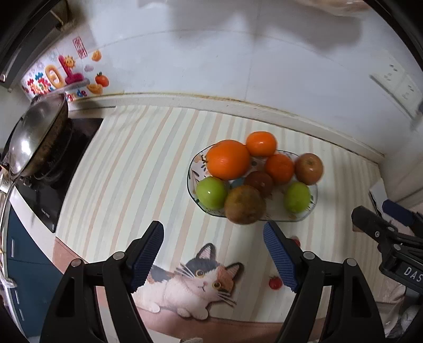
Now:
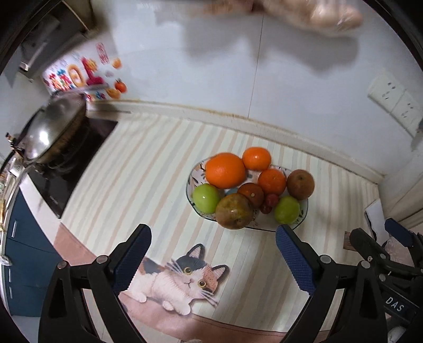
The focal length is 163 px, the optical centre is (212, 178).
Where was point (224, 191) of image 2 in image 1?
[229, 182]
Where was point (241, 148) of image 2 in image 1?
[240, 133]
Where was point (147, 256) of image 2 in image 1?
[153, 263]
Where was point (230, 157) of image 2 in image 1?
[234, 145]
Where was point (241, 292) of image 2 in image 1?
[258, 287]
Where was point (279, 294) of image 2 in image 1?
hidden
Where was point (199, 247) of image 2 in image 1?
[208, 246]
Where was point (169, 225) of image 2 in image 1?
[173, 226]
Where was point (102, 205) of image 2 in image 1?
[97, 212]
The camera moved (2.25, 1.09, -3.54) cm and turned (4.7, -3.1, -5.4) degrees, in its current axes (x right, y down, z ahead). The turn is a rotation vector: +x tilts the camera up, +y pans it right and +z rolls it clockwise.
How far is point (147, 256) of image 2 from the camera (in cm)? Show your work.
Same point in image 1: (153, 263)
Lens distortion: too large to triangulate
Depth by eye ≈ 30.1 cm
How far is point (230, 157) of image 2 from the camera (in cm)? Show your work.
Same point in image 1: (234, 145)
Lens distortion: small
Without the rotation = (234, 145) rotated by (-4.7, 3.1, 5.4) degrees = (245, 161)
Disparity in x = 245 - 230 = 15 px
Pixels from centre = 245 - 212 = 33 px
Depth = (focal length · move right - pixels from centre · move ahead) / disparity = (163 · 2.25 - 33 · (-3.54)) / 15 = (366.75 - (-116.82)) / 15 = 483.57 / 15 = 32.2 cm
